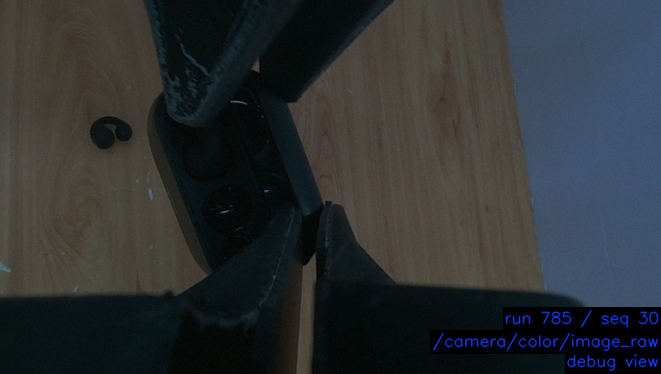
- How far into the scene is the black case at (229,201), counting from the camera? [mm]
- 140 mm
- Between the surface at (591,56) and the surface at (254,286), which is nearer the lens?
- The surface at (254,286)
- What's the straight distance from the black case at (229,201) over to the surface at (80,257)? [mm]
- 217 mm
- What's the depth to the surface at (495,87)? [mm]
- 603 mm
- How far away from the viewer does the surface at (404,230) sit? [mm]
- 479 mm
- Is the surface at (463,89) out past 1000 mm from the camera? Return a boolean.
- False
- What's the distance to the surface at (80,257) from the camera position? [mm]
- 304 mm
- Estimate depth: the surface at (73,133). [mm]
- 308 mm
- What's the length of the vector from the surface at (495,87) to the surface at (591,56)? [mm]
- 116 mm
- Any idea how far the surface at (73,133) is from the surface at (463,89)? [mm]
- 437 mm
